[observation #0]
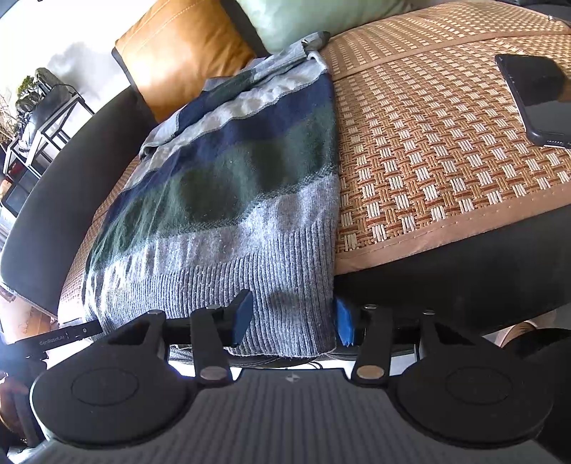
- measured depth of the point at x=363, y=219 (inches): 5.9
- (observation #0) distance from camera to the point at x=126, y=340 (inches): 2.8
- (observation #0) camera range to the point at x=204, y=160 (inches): 11.6
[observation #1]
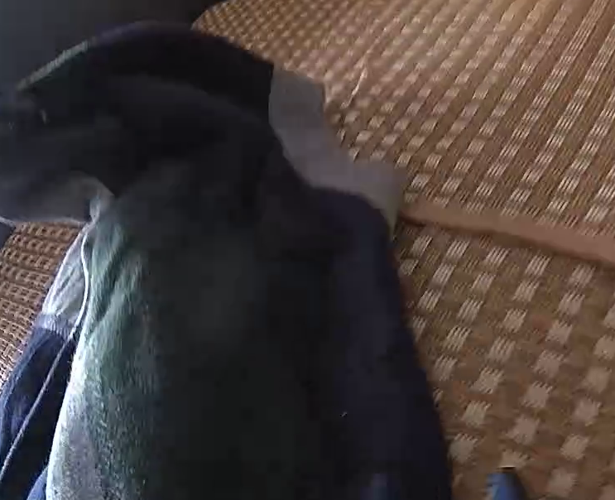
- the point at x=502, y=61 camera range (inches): 12.9
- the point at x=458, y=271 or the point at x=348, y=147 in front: point at x=458, y=271
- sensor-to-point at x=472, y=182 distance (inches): 10.8
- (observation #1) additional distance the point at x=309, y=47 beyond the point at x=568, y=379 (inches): 10.0
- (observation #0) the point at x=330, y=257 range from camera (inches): 5.6
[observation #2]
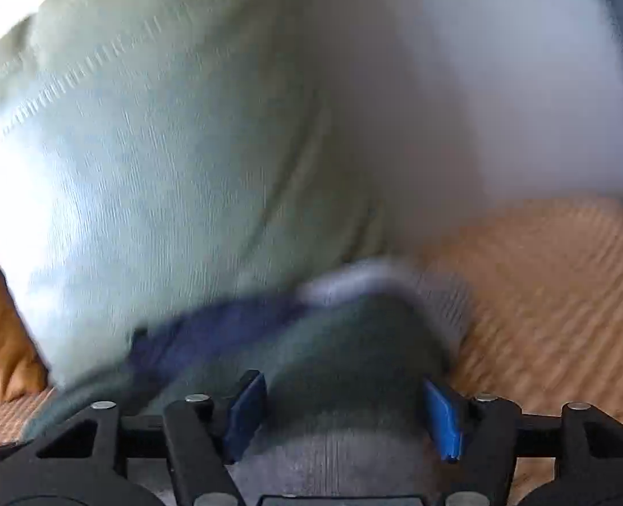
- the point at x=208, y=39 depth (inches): 10.3
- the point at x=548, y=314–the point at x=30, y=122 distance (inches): 15.5
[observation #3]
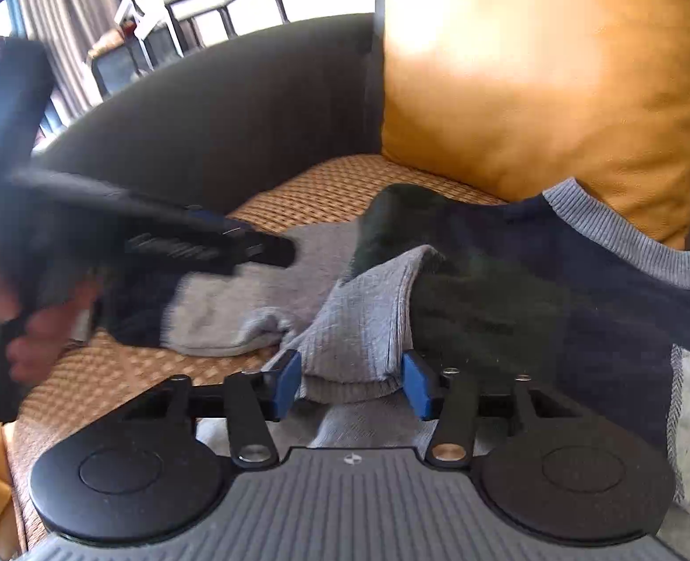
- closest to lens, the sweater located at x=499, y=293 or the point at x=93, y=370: sweater located at x=499, y=293
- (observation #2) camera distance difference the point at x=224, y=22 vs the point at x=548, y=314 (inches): 2.4
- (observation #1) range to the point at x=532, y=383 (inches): 7.9
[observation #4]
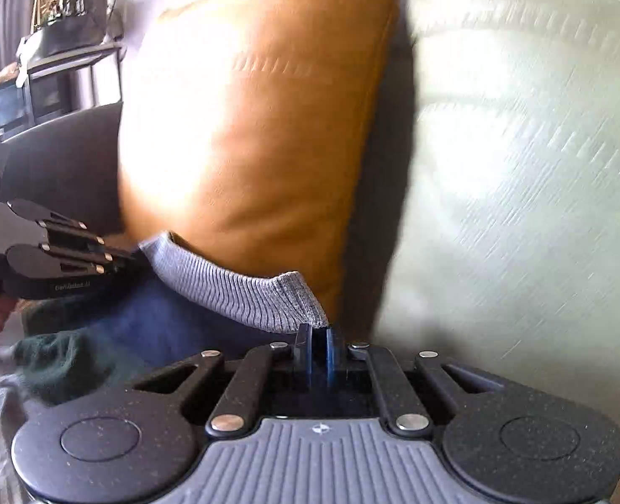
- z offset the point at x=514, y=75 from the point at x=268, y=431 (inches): 2.0
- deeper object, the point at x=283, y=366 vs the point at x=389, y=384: point at x=283, y=366
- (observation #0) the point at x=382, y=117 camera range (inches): 7.6
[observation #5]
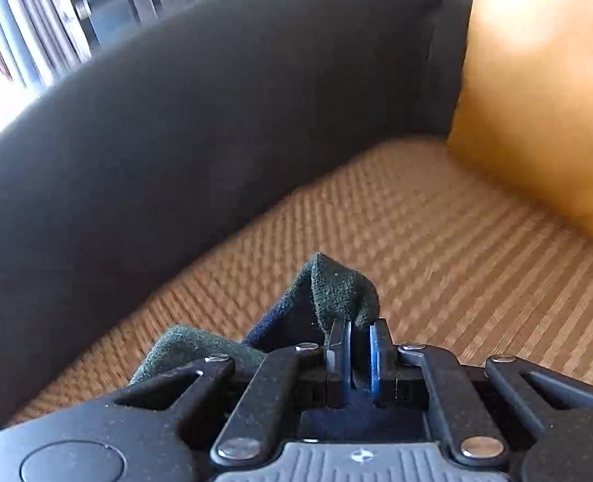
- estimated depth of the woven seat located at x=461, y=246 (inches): 13.6
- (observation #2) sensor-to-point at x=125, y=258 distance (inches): 11.3
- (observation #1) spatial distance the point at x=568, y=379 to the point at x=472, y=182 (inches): 4.4
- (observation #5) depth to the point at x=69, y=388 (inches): 13.7
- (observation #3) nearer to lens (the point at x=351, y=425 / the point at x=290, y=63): point at x=351, y=425
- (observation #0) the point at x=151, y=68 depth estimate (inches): 23.4
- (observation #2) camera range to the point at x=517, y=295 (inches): 8.9
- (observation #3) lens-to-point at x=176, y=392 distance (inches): 3.1
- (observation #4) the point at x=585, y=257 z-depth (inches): 3.8
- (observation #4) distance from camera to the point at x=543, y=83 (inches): 3.7
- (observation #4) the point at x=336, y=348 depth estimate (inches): 4.1
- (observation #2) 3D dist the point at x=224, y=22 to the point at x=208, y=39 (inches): 0.7
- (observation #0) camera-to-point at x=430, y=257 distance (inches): 4.7
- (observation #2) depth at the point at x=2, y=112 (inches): 11.0
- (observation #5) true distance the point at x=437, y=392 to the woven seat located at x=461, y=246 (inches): 11.8
